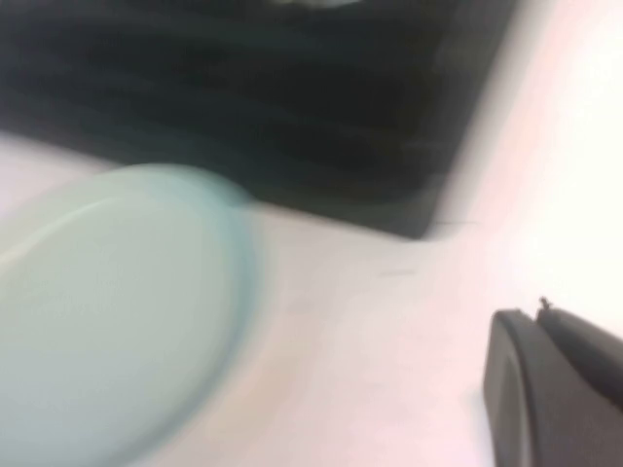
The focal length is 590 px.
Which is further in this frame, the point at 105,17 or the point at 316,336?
the point at 105,17

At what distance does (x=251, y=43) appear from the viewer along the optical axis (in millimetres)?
415

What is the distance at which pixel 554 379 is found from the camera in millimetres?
85

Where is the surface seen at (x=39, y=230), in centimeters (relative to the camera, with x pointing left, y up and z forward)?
(17.2, 0.7, 38.7)

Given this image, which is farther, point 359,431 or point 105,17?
point 105,17

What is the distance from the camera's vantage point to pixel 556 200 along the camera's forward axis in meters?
0.355

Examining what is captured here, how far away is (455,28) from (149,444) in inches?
12.32

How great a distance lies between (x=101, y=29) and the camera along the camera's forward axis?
1.503ft

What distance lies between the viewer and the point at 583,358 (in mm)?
93

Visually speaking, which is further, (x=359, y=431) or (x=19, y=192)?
(x=19, y=192)

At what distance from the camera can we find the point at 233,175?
1.240 ft

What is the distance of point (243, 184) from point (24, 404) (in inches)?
6.93

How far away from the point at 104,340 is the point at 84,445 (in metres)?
0.059

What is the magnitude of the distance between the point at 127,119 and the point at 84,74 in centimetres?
6.2

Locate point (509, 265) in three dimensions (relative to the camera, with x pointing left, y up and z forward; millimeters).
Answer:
(-116, -14, 333)

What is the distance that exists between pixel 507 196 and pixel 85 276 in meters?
0.262

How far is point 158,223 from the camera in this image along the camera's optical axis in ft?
1.245

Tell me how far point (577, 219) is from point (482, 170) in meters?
0.064

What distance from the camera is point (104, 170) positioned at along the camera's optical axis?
0.415m

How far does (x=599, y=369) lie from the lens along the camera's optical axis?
90 millimetres

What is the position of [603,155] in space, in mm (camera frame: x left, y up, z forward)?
(-187, 53, 371)
